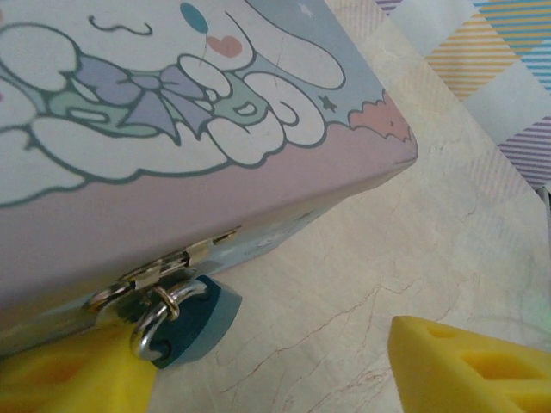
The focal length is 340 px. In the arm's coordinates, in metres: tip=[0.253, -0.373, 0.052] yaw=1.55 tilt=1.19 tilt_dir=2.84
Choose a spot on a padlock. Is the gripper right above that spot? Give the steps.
Padlock: pixel (194, 323)
Going straight down, the gripper lands at: (219, 359)
Error right in the image ≈ -0.020 m
Error up in the image ≈ 0.002 m
Image right, in the arm's axes = (cos(yaw), sin(yaw)) = (cos(1.55), sin(1.55)) = (0.021, 1.000)
Image up, in the arm's axes = (-sin(yaw), cos(yaw)) = (-1.000, 0.021)
Move = error right · image right + error up · image up = -0.020 · (0.021, 1.000) + 0.002 · (-1.000, 0.021) = (-0.002, -0.020) m
New position = tip + move = (0.253, -0.373) + (-0.002, -0.020) = (0.251, -0.393) m
Length of the move = √((-0.002)² + (-0.020)²) = 0.02010 m
Lined up (within 0.02 m)? 0.02010 ≥ 0.02, so no
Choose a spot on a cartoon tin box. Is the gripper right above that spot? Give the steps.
Cartoon tin box: pixel (172, 129)
Going straight down, the gripper lands at: (219, 359)
Error right in the image ≈ -0.046 m
Error up in the image ≈ 0.014 m
Image right, in the arm's axes = (cos(yaw), sin(yaw)) = (cos(1.55), sin(1.55)) = (0.021, 1.000)
Image up, in the arm's axes = (-sin(yaw), cos(yaw)) = (-1.000, 0.021)
Move = error right · image right + error up · image up = -0.046 · (0.021, 1.000) + 0.014 · (-1.000, 0.021) = (-0.015, -0.046) m
New position = tip + move = (0.253, -0.373) + (-0.015, -0.046) = (0.238, -0.419) m
Length of the move = √((-0.015)² + (-0.046)²) = 0.048 m
Lined up (within 0.02 m)? 0.048 ≥ 0.02, so no
